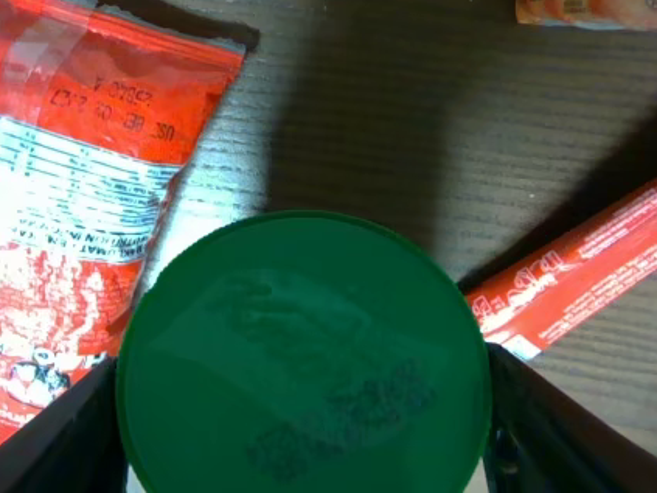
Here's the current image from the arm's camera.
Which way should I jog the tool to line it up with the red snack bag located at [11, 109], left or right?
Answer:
I'd say left.
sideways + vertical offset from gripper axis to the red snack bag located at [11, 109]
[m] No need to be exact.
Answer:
Move 0.06 m left and 0.04 m up.
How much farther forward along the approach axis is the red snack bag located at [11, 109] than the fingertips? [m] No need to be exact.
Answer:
Close to 0.04 m.
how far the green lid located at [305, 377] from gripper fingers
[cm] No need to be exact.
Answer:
I'd put it at 3 cm.
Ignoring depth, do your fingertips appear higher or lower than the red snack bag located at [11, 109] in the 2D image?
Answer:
In the 2D image, the fingertips appear lower than the red snack bag located at [11, 109].
